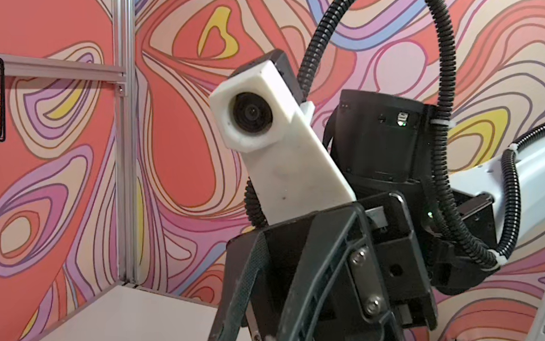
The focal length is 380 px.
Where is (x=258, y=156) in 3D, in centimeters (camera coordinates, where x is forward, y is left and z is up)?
(19.0, 0.7, 0.6)

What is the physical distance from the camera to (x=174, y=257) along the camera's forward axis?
913 millimetres

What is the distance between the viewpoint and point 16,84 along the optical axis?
0.644 meters

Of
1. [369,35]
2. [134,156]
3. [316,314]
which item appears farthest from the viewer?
[134,156]

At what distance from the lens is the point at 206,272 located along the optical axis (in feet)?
2.928

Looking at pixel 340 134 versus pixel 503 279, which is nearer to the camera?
pixel 340 134

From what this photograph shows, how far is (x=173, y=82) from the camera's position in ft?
2.745

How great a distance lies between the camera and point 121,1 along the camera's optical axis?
2.698ft

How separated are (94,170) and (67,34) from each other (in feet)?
0.857

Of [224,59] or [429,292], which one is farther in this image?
[224,59]

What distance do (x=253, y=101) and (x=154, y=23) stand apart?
0.742 m

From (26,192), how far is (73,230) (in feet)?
0.448

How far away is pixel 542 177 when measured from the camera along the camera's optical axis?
0.315 m

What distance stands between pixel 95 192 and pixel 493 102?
802 mm

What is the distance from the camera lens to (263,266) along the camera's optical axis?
18.2cm

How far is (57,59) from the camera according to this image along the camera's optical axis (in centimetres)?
68.8

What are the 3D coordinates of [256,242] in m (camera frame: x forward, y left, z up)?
(0.181, 0.008, -0.032)

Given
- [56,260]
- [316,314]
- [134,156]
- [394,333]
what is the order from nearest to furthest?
[316,314] < [394,333] < [56,260] < [134,156]

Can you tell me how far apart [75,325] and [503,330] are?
2.690ft

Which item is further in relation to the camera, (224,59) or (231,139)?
(224,59)

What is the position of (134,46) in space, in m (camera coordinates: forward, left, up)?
(0.851, 0.307, 0.258)

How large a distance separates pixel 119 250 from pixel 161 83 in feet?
1.285

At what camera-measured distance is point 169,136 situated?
86.1 centimetres
